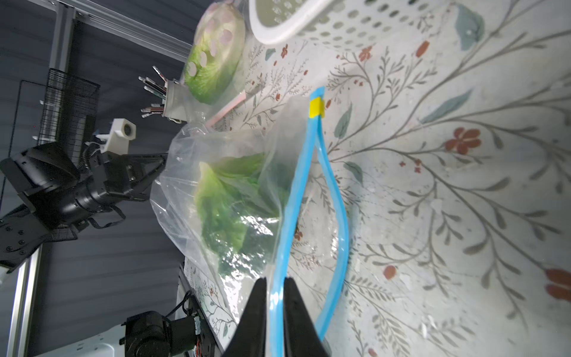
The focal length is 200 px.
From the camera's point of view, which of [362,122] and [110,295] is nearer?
[362,122]

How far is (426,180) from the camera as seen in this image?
133 millimetres

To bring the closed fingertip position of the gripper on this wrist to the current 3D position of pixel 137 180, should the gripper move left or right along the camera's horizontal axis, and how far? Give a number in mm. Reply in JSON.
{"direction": "left", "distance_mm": 232}

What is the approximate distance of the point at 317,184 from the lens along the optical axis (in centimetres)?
21.3

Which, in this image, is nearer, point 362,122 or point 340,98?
point 362,122

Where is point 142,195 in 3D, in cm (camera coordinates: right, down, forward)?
(-22.6, 3.2, 33.6)

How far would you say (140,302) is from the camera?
656mm

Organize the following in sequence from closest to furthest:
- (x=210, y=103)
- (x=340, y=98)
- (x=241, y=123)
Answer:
(x=340, y=98)
(x=241, y=123)
(x=210, y=103)

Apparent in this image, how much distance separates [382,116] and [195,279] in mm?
583

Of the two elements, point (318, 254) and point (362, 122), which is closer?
point (362, 122)

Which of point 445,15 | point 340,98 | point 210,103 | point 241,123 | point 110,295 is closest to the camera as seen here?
point 445,15

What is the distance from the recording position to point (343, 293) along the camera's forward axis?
0.177m

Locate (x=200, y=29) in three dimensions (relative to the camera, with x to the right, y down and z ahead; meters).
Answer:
(-0.143, -0.256, 0.378)

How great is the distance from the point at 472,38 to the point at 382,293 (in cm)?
16.6

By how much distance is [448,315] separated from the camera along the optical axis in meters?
0.118

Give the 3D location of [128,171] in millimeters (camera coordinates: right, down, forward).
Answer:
(-243, -6, 328)

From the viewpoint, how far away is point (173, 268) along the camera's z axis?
0.711 m

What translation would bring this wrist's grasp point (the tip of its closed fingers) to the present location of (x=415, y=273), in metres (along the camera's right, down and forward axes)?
(0.092, 0.010, 0.039)

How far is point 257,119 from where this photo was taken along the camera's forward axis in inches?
13.19

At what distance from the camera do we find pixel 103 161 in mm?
312

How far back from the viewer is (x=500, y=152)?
107 mm

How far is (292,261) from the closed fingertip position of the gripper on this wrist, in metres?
0.146

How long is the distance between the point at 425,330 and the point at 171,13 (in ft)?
2.672

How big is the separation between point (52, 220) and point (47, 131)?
0.370 meters

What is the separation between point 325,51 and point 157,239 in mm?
729

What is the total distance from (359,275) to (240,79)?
1.270ft

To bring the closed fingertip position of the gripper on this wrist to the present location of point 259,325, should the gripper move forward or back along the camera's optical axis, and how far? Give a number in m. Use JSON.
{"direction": "back", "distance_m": 0.028}
